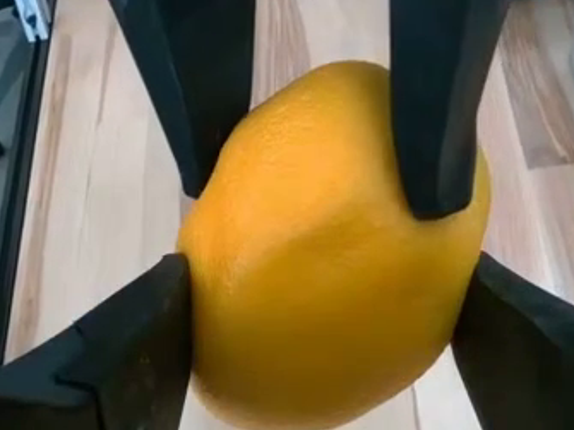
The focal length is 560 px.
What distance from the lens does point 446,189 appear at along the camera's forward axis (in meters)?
0.085

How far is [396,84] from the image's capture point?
0.080m

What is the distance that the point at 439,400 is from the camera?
0.325 metres

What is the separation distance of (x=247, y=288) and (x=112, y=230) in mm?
337

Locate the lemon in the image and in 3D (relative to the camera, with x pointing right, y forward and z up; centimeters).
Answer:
[331, 249], at (0.7, 8.6, -0.5)

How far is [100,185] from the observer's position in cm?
41.7

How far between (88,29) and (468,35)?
0.471m

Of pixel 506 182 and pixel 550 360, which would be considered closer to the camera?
pixel 550 360

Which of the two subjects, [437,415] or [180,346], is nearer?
[180,346]

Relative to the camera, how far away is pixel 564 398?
0.070 meters

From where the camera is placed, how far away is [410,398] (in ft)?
1.077

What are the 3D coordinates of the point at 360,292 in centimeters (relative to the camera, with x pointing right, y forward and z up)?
(1.1, 8.8, -1.2)

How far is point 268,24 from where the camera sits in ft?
1.449

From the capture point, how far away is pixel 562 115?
36.9cm

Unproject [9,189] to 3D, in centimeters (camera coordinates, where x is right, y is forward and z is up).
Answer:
(-21.9, 42.8, 2.0)

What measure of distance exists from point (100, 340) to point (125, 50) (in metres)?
0.436

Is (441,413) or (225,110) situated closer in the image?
(225,110)

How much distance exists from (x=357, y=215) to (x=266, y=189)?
0.049ft
